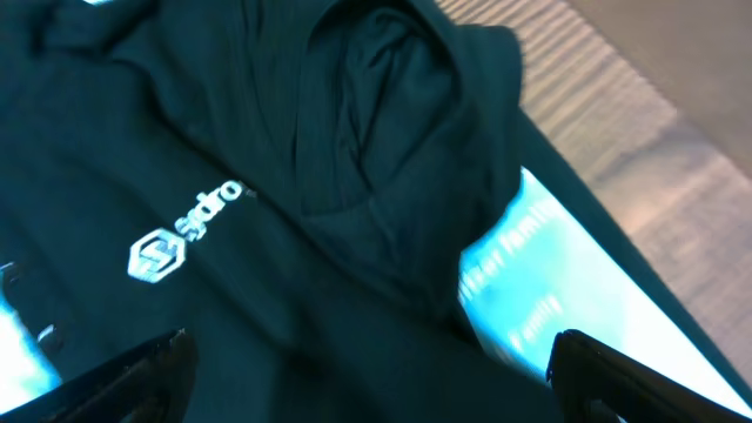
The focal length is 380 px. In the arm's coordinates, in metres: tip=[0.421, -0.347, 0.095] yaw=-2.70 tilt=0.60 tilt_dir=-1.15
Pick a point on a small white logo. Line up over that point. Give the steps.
Small white logo: pixel (158, 252)
Where the gripper would land: (370, 317)
Offset right in the picture: about -0.097 m
Offset up in the picture: about 0.029 m
Picture right, in the arm's axes = (cos(yaw), sin(yaw)) = (cos(-2.70), sin(-2.70)) = (-0.904, -0.427)
Picture up, in the arm's axes = (-sin(yaw), cos(yaw)) = (0.427, -0.904)
Move = offset right * picture right + offset up * picture up = -0.097 * (-0.904, -0.427) + 0.029 * (0.427, -0.904) = (0.100, 0.015) m
New position = tip + move = (0.421, -0.347) + (0.100, 0.015) = (0.521, -0.332) m
Length of the move = sqrt(0.100^2 + 0.015^2) = 0.101 m
Lined up already (within 0.02 m)? 0.101 >= 0.02, so no
